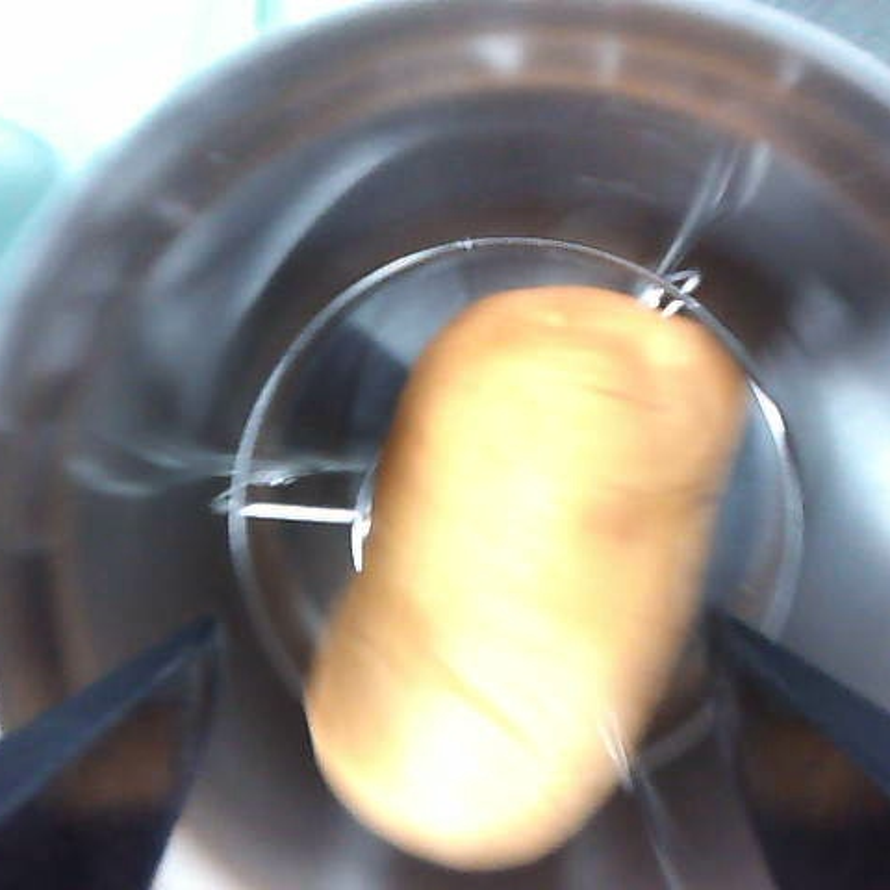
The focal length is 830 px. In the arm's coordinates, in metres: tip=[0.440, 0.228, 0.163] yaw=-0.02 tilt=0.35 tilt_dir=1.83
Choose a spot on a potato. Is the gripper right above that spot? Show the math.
Potato: at (533, 568)
Spot straight below the gripper: (470, 643)
Error right in the image ≈ 0.009 m
Error up in the image ≈ 0.012 m
Image right, in the arm's axes = (cos(yaw), sin(yaw)) = (cos(-0.02), sin(-0.02)) = (1.000, -0.020)
Image up, in the arm's axes = (-sin(yaw), cos(yaw)) = (0.020, 1.000)
Move = error right × image right + error up × image up = 0.009 × (1.000, -0.020) + 0.012 × (0.020, 1.000) = (0.009, 0.012) m
Target = tip + move = (0.440, 0.228) + (0.009, 0.012) = (0.449, 0.240) m
Distance to move = √(0.009² + 0.012²) = 0.015 m
Lined up (within 0.02 m)? 0.015 < 0.02, so yes
